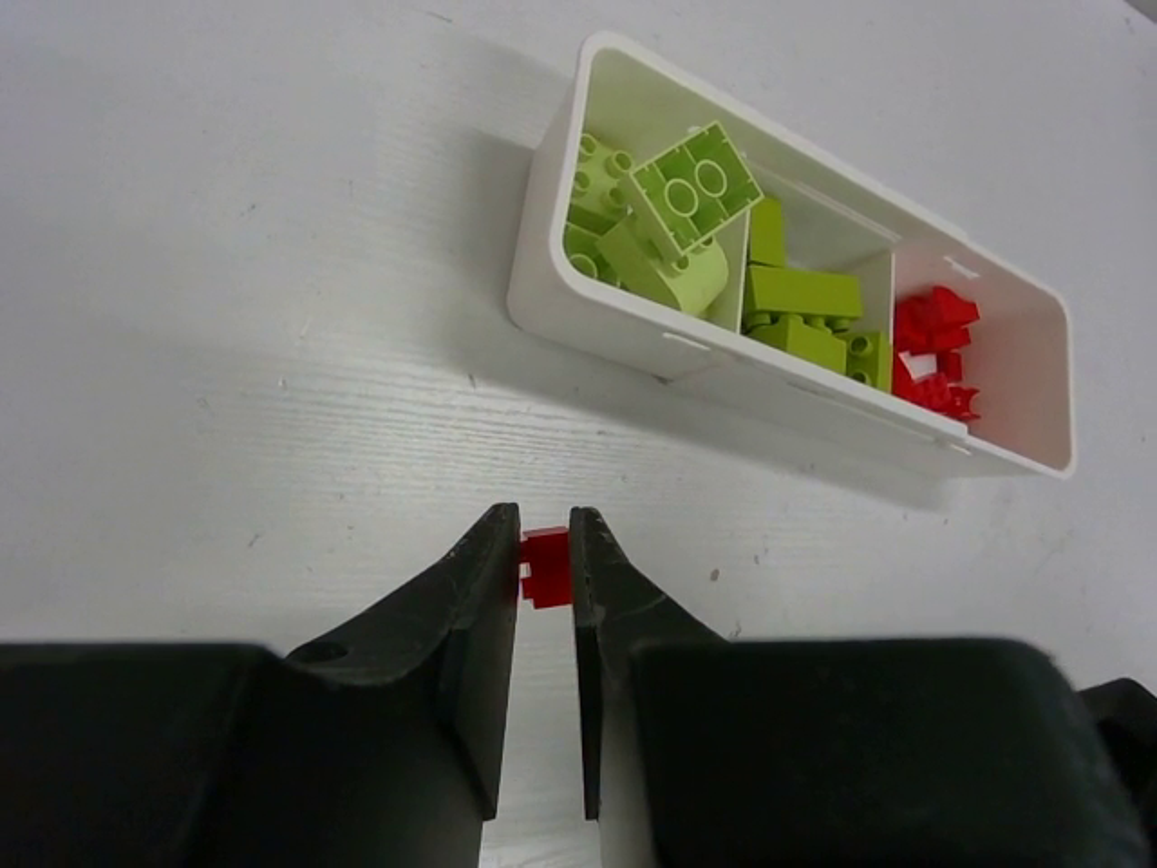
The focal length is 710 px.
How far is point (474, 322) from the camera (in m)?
0.265
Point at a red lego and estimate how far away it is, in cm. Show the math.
Position in the image: (545, 552)
Edges: (542, 528), (547, 605)
Size in the image = √((547 − 542)² + (605 − 528)²) = 77 px
Actual size ≈ 1.5 cm
Distance = focal length × actual size / size in the image = 710 × 1.5 / 77 = 13.8 cm
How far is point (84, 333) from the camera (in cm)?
20.6
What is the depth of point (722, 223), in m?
0.234
